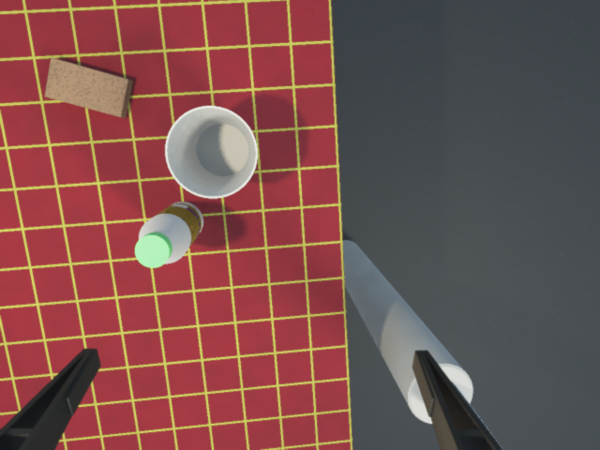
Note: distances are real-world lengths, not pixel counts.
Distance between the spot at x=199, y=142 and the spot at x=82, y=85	137mm
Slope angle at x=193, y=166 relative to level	83°
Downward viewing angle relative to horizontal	78°
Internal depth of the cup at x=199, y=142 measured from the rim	103mm
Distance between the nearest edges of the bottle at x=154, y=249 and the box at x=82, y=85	111mm
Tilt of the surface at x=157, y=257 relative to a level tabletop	0°
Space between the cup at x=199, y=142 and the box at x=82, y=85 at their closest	81mm
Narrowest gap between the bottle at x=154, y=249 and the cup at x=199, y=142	33mm
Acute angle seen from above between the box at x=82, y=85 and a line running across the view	15°
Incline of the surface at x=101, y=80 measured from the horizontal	0°
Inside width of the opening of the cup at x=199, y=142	83mm
